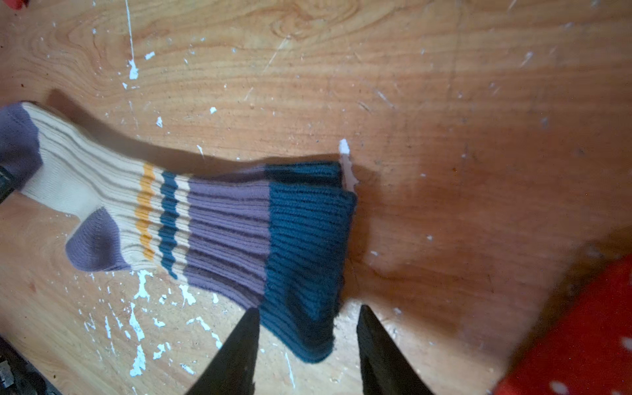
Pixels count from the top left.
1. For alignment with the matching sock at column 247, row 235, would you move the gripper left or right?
left
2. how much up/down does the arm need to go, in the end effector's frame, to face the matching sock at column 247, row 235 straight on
1.2 cm up
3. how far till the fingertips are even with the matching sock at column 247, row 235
4.0 cm
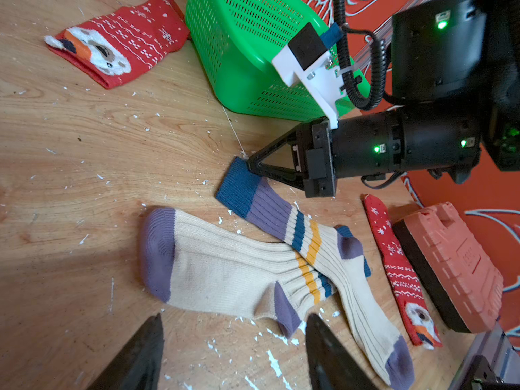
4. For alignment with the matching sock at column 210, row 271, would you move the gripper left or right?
left
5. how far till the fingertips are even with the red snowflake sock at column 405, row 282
20.7 cm
